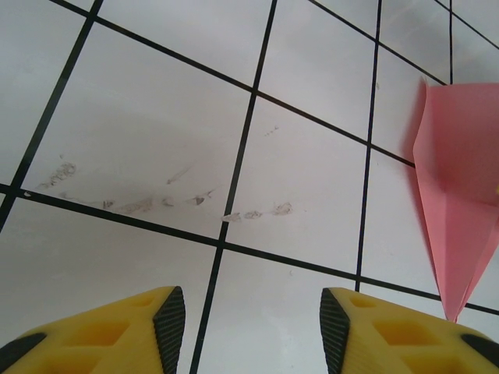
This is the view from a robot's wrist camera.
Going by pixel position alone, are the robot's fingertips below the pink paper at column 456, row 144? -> yes
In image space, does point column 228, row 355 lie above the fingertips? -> no
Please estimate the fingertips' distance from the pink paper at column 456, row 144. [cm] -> 25.3
